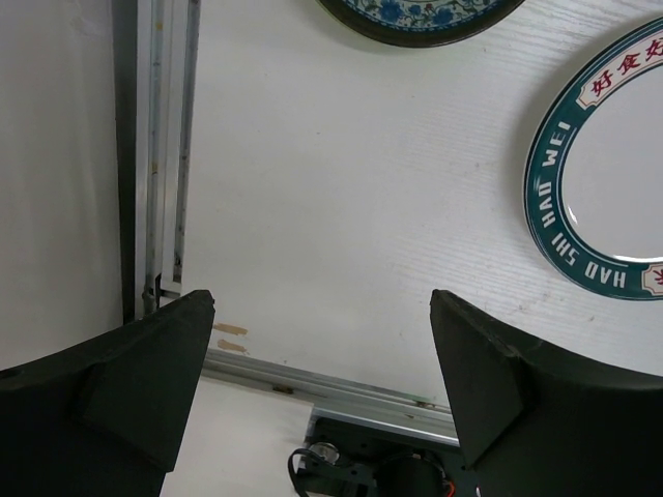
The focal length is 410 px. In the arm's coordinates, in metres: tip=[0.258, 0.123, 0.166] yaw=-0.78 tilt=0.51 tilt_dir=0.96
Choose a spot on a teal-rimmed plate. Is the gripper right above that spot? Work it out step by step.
Teal-rimmed plate: pixel (595, 161)
Spot straight below the gripper: (346, 195)
Error right in the image ≈ 0.161 m
Error up in the image ≈ 0.028 m
Image right, in the arm's axes = (cos(yaw), sin(yaw)) = (cos(-0.78), sin(-0.78)) = (0.711, -0.703)
Image up, in the arm's axes = (-sin(yaw), cos(yaw)) = (0.703, 0.711)
Move = error right * image right + error up * image up = 0.161 * (0.711, -0.703) + 0.028 * (0.703, 0.711) = (0.134, -0.093) m
Goal = tip + move = (0.258, 0.123) + (0.134, -0.093) = (0.392, 0.030) m
Length of the move = sqrt(0.134^2 + (-0.093)^2) = 0.163 m
Lined up (within 0.02 m)? 0.163 >= 0.02, so no
